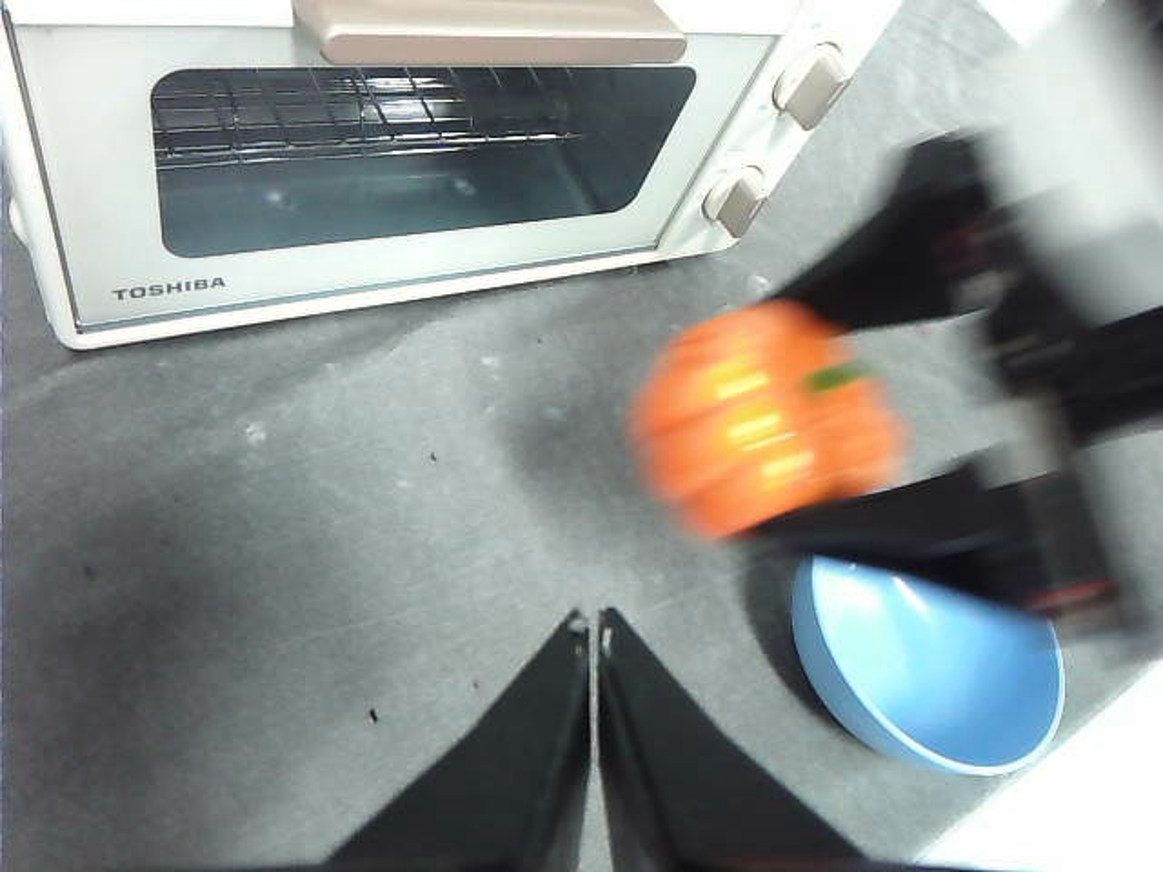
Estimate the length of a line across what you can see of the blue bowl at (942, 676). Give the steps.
Real span ≈ 12.2 cm
Opposite edges: (795, 634), (1060, 713)
Span in pixels = sqrt((1060 - 795)^2 + (713 - 634)^2) = 277 px
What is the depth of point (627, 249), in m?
0.467
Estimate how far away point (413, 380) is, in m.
0.413
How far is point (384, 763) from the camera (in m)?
0.319
